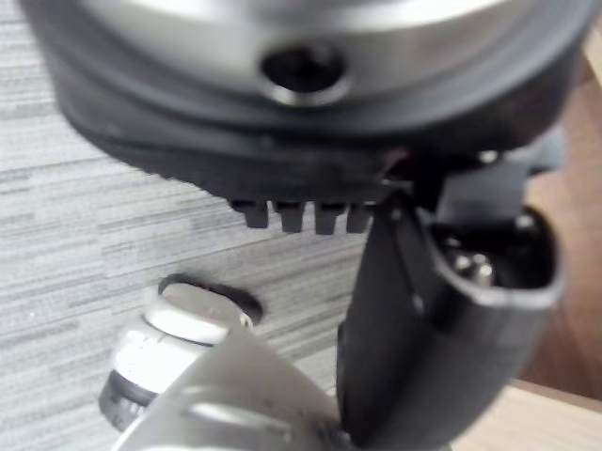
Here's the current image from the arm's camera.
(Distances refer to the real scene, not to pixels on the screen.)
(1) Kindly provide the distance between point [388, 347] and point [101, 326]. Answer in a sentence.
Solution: Measured in 3D, the distance from point [388, 347] to point [101, 326] is 597 mm.
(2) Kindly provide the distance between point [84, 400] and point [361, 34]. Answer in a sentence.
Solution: Measured in 3D, the distance from point [84, 400] to point [361, 34] is 655 mm.
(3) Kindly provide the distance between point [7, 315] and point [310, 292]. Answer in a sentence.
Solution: Measured in 3D, the distance from point [7, 315] to point [310, 292] is 530 mm.
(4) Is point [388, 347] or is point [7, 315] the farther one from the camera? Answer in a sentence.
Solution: In terms of distance to the camera, between point [388, 347] and point [7, 315] the larger belongs to point [7, 315].
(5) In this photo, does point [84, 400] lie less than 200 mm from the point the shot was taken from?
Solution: No
